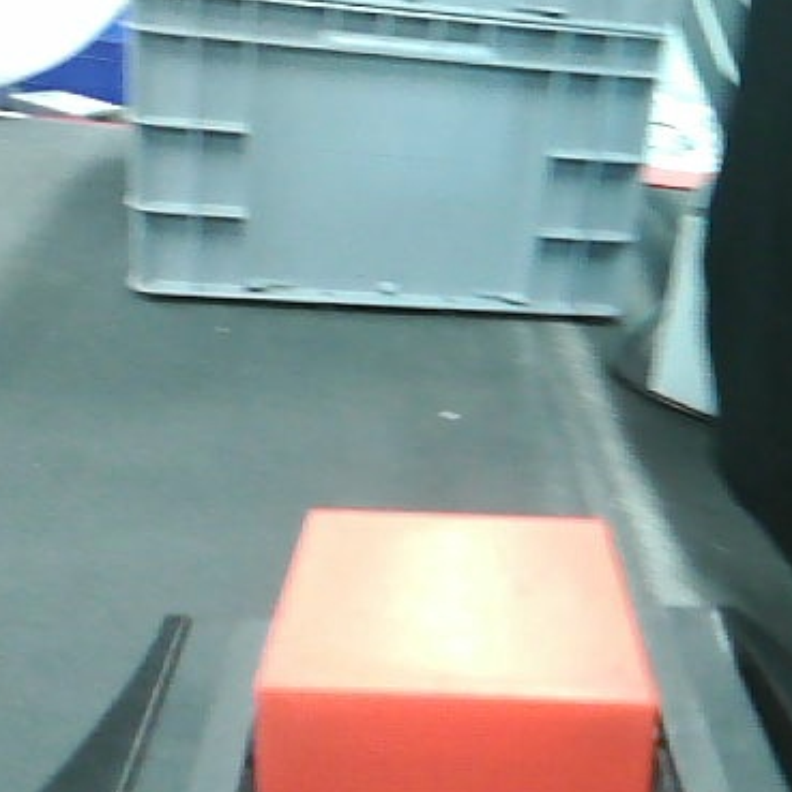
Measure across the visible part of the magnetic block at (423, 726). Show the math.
Physical size: about 3.7 cm
Edge pixels: (254, 726), (657, 726)
Size in pixels = 657 - 254 = 403 px
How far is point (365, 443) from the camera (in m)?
0.66
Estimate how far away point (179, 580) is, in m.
0.51
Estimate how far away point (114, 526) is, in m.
0.55
